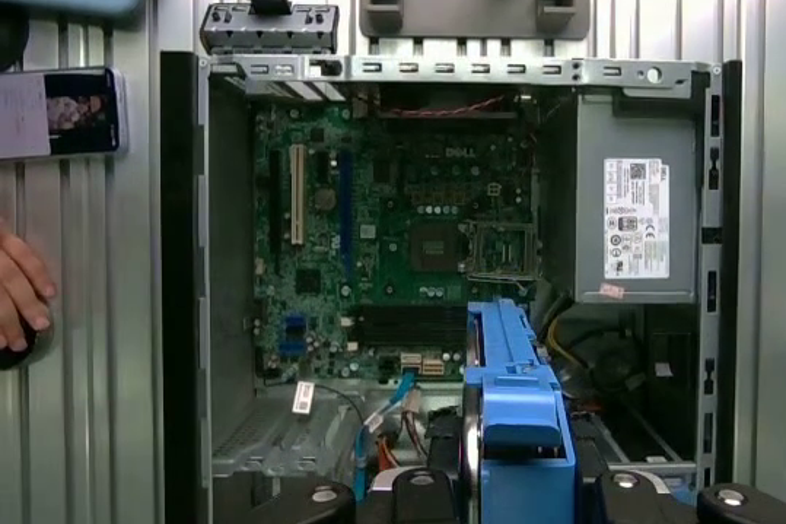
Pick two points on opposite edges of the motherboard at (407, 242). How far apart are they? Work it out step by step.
Real size ≈ 24.6 cm
Opposite edges: (255, 242), (535, 242)
Size in pixels = 535 - 255 = 280 px
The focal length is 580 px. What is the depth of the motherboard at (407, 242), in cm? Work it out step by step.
Depth = focal length × real size / size in pixels = 580 × 24.6 / 280 = 51.0 cm
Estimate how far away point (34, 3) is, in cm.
48.1
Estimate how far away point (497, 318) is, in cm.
23.5
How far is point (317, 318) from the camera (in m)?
0.508
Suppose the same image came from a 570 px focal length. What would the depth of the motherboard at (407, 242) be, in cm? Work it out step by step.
Depth = focal length × real size / size in pixels = 570 × 24.6 / 280 = 50.1 cm
